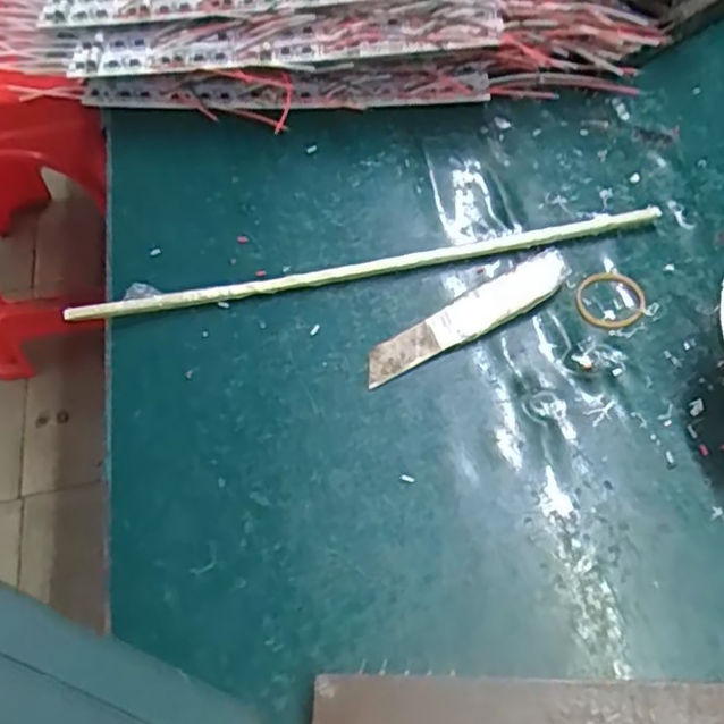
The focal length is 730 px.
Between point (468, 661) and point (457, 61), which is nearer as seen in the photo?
point (468, 661)

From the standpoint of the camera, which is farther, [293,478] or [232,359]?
[232,359]

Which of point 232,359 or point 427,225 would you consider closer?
point 232,359

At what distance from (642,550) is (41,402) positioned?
1126mm

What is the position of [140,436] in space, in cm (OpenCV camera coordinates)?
(-9.5, 3.2, 31.3)

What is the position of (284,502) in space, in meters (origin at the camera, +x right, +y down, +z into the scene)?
(-0.031, 0.055, 0.288)

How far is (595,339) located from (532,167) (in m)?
0.109

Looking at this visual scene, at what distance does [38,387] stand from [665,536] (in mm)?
1118

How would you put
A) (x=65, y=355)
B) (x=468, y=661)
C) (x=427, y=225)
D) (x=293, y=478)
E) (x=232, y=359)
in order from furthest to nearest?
(x=65, y=355), (x=427, y=225), (x=232, y=359), (x=293, y=478), (x=468, y=661)

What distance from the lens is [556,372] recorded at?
0.315 m

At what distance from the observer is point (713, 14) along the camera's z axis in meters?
0.426

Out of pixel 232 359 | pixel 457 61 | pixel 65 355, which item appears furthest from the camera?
pixel 65 355

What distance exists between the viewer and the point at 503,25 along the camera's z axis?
38.2cm

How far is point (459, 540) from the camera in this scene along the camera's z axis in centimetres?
27.7

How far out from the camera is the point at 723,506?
281mm

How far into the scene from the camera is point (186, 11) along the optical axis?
0.391 metres

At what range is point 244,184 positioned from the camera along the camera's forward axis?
15.00 inches

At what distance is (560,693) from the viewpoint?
9.19 inches

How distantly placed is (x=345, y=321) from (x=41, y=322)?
3.013 feet

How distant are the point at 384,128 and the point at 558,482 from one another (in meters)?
0.217

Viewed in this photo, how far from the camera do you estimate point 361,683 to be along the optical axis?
0.784ft

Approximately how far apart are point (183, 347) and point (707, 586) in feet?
0.768

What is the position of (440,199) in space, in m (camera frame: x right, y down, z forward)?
(0.040, -0.082, 0.371)
